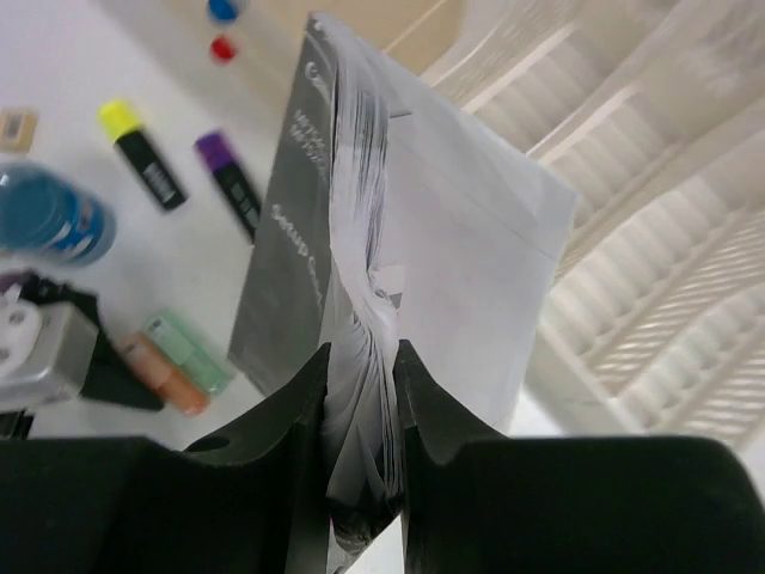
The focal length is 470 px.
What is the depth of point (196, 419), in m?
0.375
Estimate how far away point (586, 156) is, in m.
0.414
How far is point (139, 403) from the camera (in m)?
0.357
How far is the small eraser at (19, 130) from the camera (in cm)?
39.5
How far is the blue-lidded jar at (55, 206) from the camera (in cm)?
34.1
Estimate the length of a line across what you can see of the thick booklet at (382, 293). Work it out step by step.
Physical size ~ 12.3 cm
Opposite edges: (251, 261), (533, 331)
Apparent size = sqrt((533 - 251)**2 + (331 - 261)**2) = 291 px
